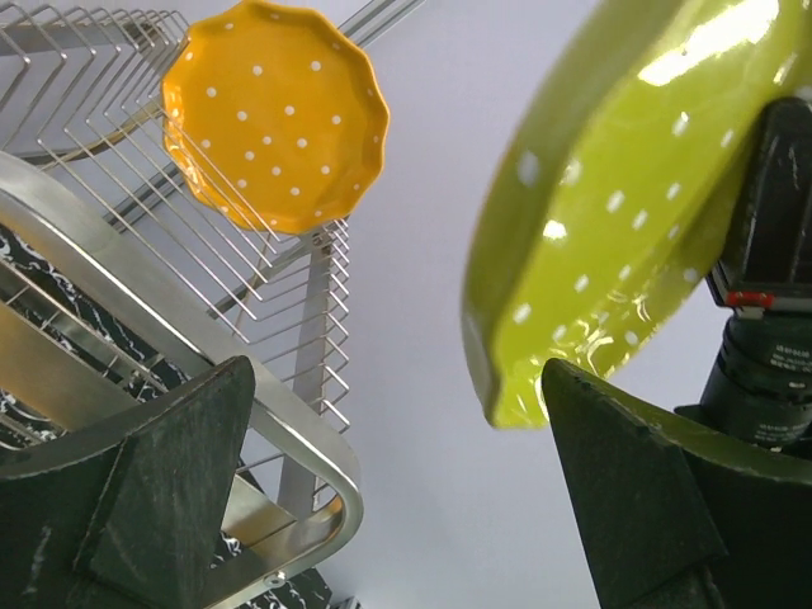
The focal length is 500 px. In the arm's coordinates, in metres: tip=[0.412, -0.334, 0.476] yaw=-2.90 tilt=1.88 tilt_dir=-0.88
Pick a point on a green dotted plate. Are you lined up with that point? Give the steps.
Green dotted plate: pixel (604, 221)
Spot straight below the gripper: (401, 373)
Error right in the picture ≈ 0.002 m
Error up in the picture ≈ 0.022 m
Picture right, in the arm's axes = (cos(yaw), sin(yaw)) = (cos(-2.90), sin(-2.90)) = (-0.971, -0.239)
Picture up, in the arm's axes = (-sin(yaw), cos(yaw)) = (0.239, -0.971)
Move = error right × picture right + error up × picture up = 0.002 × (-0.971, -0.239) + 0.022 × (0.239, -0.971) = (0.003, -0.022) m
Target = tip + move = (0.412, -0.334) + (0.003, -0.022) = (0.415, -0.356) m
Length of the move = √(0.003² + (-0.022)²) = 0.022 m
Lined up (within 0.02 m)? 0.022 ≥ 0.02, so no
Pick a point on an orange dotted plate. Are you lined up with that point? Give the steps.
Orange dotted plate: pixel (277, 114)
Spot straight below the gripper: (401, 373)
Error right in the picture ≈ -0.140 m
Error up in the picture ≈ 0.340 m
Picture right, in the arm's axes = (cos(yaw), sin(yaw)) = (cos(-2.90), sin(-2.90)) = (-0.971, -0.239)
Picture up, in the arm's axes = (-sin(yaw), cos(yaw)) = (0.239, -0.971)
Move = error right × picture right + error up × picture up = -0.140 × (-0.971, -0.239) + 0.340 × (0.239, -0.971) = (0.217, -0.297) m
Target = tip + move = (0.412, -0.334) + (0.217, -0.297) = (0.629, -0.631) m
Length of the move = √(0.217² + (-0.297)²) = 0.368 m
Lined up (within 0.02 m)? 0.368 ≥ 0.02, so no
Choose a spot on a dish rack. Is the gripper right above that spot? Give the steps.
Dish rack: pixel (161, 297)
Spot straight below the gripper: (401, 373)
Error right in the picture ≈ -0.060 m
Error up in the picture ≈ 0.006 m
Picture right, in the arm's axes = (cos(yaw), sin(yaw)) = (cos(-2.90), sin(-2.90)) = (-0.971, -0.239)
Picture up, in the arm's axes = (-sin(yaw), cos(yaw)) = (0.239, -0.971)
Move = error right × picture right + error up × picture up = -0.060 × (-0.971, -0.239) + 0.006 × (0.239, -0.971) = (0.060, 0.009) m
Target = tip + move = (0.412, -0.334) + (0.060, 0.009) = (0.472, -0.325) m
Length of the move = √(0.060² + 0.009²) = 0.061 m
Lined up (within 0.02 m)? 0.061 ≥ 0.02, so no
